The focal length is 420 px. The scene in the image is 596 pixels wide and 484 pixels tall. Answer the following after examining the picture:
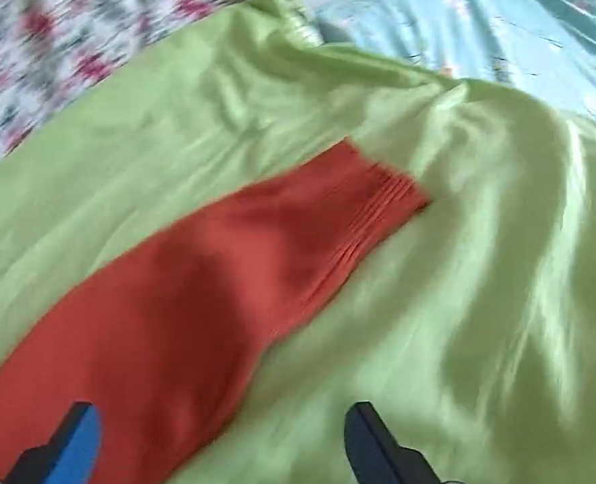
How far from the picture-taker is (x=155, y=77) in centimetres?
34.2

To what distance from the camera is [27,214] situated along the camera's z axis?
0.270 m

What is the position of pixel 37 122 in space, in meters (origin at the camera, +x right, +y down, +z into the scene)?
(-0.255, -0.131, 0.347)

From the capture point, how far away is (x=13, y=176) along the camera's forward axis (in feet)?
1.025

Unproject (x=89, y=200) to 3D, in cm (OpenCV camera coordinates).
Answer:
(-14.0, -3.1, 25.6)

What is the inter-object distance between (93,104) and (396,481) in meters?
0.383

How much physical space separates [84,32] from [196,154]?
0.883ft

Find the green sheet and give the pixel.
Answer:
[528,361]

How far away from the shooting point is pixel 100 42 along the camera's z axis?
386 millimetres

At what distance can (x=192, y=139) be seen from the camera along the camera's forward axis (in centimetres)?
27.2

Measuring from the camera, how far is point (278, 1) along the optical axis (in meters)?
0.359

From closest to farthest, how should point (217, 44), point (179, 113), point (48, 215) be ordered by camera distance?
point (48, 215) → point (179, 113) → point (217, 44)

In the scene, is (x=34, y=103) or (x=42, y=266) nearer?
(x=42, y=266)

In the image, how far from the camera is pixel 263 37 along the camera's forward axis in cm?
33.8

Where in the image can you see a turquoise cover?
[563, 30]

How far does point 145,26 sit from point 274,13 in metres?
0.153

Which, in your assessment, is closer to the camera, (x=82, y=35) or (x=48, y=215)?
(x=48, y=215)

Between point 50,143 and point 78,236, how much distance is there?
0.152m

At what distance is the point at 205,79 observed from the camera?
322mm
